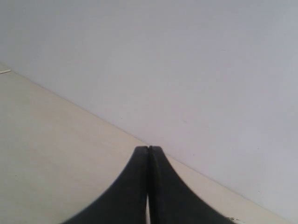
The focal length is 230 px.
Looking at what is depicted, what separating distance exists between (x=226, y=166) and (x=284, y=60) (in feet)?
1.08

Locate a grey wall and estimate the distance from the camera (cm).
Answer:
(186, 70), 59.1 cm

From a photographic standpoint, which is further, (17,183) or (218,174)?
(218,174)

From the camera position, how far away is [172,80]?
605 mm

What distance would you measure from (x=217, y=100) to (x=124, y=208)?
1.903ft

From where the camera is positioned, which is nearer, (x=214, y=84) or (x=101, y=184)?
(x=101, y=184)

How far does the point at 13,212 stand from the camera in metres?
0.31

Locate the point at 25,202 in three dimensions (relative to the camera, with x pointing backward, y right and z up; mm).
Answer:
(-333, -177, -145)

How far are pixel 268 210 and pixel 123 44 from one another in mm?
669

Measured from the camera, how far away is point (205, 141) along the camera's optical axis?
660mm

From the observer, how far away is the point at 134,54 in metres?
0.59

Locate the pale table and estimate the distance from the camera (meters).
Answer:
[56, 154], 0.452 meters

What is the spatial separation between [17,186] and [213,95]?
474 mm

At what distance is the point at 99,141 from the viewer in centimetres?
56.6

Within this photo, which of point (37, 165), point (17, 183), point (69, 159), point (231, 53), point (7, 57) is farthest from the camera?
point (7, 57)

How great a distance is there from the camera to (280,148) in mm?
642

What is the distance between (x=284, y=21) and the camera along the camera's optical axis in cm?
52.6

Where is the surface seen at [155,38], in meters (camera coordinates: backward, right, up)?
(-0.570, 0.018, 0.157)

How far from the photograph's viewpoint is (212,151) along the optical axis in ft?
2.19
